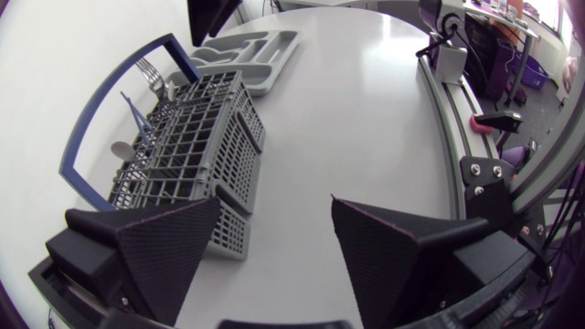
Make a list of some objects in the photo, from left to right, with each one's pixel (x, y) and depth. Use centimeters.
1. gray dishwasher cutlery basket: [207, 142], 18.2 cm
2. gray cutlery tray: [260, 57], 45.8 cm

